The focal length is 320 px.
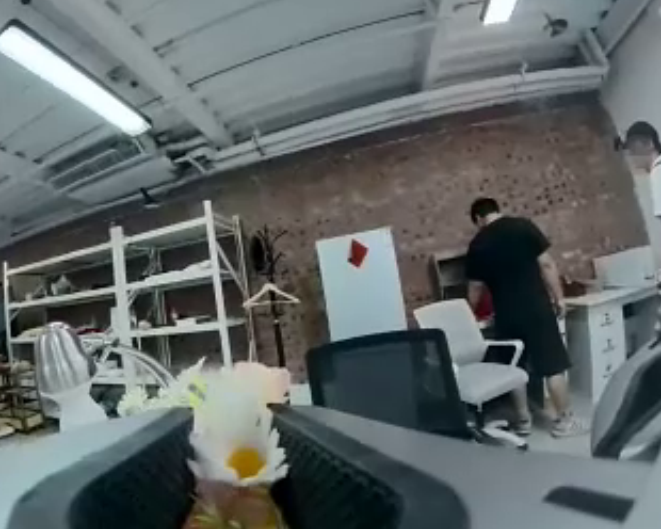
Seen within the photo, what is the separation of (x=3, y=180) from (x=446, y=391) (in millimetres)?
4312

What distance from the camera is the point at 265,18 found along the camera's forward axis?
1723mm

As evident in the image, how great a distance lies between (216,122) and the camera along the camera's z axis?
2.64m

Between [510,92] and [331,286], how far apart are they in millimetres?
2265

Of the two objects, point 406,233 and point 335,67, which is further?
point 406,233

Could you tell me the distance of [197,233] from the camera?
263.7 centimetres

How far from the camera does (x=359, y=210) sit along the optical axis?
116.16 inches

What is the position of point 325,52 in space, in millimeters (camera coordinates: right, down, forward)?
(40, -1594, 2200)

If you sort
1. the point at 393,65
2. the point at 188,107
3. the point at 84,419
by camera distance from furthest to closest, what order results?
the point at 393,65, the point at 188,107, the point at 84,419

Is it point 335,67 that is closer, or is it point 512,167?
point 335,67

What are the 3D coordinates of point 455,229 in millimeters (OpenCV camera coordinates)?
(1090, -293, 2871)

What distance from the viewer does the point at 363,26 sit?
6.651ft

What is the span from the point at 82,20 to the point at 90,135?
1.45 metres

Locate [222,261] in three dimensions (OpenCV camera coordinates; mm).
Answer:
(-895, -21, 2606)

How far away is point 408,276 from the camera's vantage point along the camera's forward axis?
2886 mm

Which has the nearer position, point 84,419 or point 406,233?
point 84,419

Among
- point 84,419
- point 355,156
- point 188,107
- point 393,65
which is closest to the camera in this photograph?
point 84,419

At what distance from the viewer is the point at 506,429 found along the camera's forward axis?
6.463 feet

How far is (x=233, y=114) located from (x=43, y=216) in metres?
3.14

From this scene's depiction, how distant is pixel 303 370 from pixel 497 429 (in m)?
1.62

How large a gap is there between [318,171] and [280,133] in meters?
0.54

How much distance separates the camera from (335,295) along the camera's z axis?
2322 mm

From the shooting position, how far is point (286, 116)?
9.771 ft
